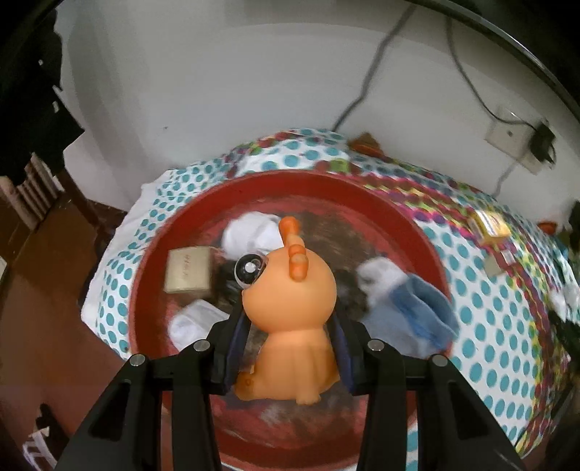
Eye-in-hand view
distance from the blue cloth @ (421, 312) to the red tray @ (417, 232)?
0.130 m
How far is it from pixel (340, 387) over to the tan box @ (189, 270)?
0.175 m
Compared to the tan box @ (189, 270), how much farther from the lens is pixel (343, 240)?
0.077 m
Estimate the real-world distance between pixel (475, 265) and pixel (295, 408).
0.304 m
Work out which of the red tray @ (417, 232) and the blue cloth @ (421, 312) is closer to the camera.
the blue cloth
For this image, determine the depth of pixel (475, 265).
0.244 m
